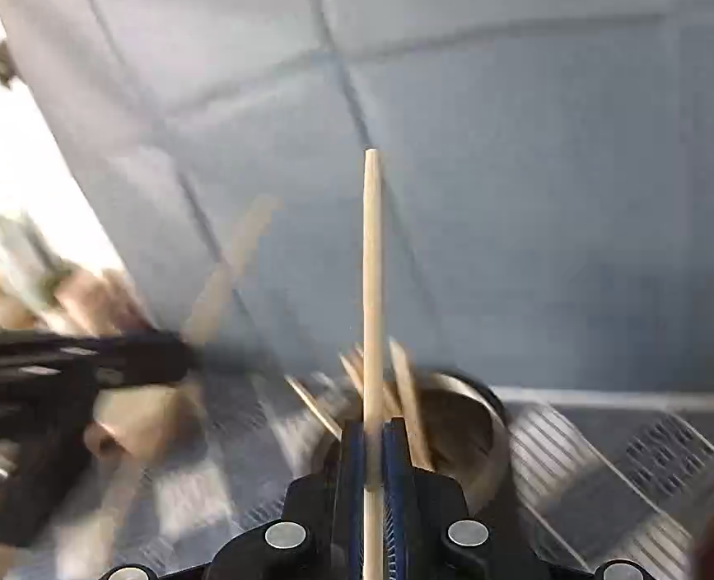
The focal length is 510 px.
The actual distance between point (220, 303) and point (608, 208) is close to 39.6 cm.
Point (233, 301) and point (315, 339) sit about 9.8 cm from each other.
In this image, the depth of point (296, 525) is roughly 7.7 cm.
